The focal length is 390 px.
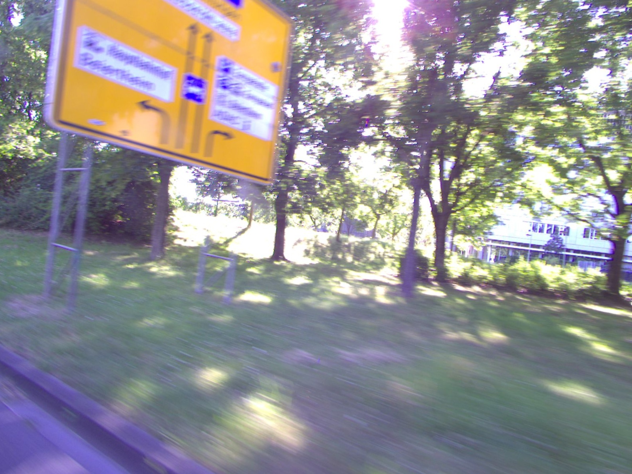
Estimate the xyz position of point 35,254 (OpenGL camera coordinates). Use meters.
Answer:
(-6.73, -0.42, -9.82)

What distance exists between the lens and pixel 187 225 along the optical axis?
2003cm

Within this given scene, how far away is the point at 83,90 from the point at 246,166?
2536 mm

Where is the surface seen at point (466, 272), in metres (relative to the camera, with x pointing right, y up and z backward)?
(6.16, -1.41, -15.55)

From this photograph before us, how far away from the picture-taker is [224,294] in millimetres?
7835

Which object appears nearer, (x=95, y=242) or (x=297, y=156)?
(x=95, y=242)

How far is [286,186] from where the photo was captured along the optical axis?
41.5 feet

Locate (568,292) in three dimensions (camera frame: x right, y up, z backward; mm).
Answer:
(9816, -2071, -14477)

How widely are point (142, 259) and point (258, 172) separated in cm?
615

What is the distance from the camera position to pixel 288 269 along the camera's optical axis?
1404cm

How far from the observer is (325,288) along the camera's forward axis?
367 inches

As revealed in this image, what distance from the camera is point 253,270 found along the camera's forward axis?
42.9 feet

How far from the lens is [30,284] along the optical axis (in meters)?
6.45

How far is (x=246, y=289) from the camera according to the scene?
8643mm

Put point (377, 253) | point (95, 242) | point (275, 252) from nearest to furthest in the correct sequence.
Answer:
1. point (95, 242)
2. point (275, 252)
3. point (377, 253)

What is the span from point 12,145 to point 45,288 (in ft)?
37.1

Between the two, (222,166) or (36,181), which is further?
(36,181)

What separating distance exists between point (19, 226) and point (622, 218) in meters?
20.5

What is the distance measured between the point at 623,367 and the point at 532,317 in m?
3.35

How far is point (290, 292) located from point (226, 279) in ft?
6.42

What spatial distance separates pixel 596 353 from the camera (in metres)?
5.84

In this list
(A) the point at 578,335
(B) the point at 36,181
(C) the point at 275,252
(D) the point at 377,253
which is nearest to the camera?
(A) the point at 578,335
